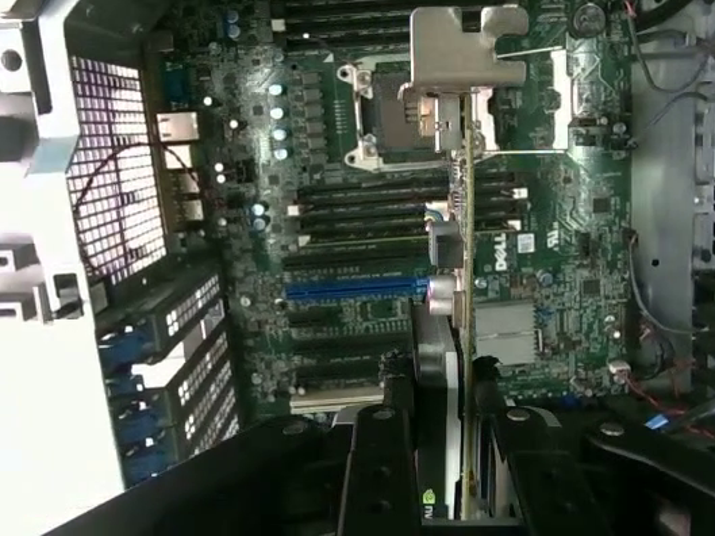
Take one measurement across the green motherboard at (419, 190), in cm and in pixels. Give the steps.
Physical size ≈ 29.4 cm
Edge pixels: (192, 196), (629, 185)
Size in the image = √((629 - 192)² + (196 - 185)²) = 437 px
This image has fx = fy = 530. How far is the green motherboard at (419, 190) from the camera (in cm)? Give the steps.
Distance from the camera = focal length × physical size / size in the image = 530 × 29.4 / 437 = 35.7 cm
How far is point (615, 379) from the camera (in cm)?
39.0
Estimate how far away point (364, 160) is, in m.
0.355
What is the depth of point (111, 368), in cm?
23.6
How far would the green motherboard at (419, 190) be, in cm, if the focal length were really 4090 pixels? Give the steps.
Distance from the camera = focal length × physical size / size in the image = 4090 × 29.4 / 437 = 275.2 cm
